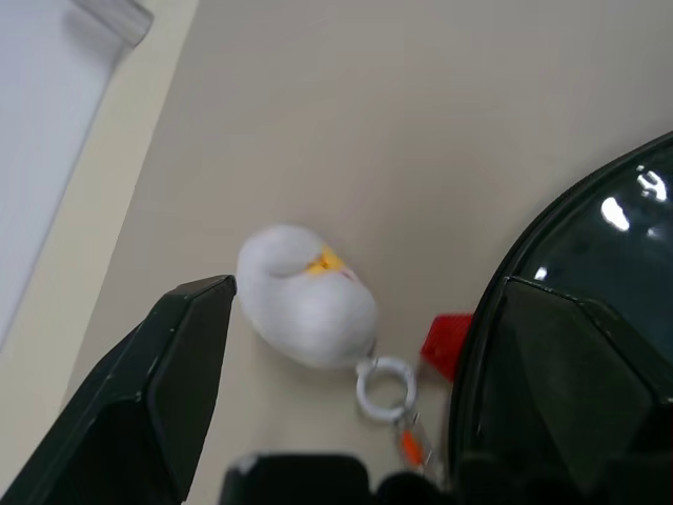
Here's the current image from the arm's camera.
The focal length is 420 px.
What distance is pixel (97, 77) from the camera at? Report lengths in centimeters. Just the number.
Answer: 56.0
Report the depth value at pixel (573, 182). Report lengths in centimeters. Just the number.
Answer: 13.9
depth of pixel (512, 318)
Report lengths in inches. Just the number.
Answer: 3.9
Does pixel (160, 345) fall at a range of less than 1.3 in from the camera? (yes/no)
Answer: No
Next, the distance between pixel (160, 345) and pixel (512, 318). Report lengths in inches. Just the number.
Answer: 3.1
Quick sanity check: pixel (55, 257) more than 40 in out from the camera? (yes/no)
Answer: No
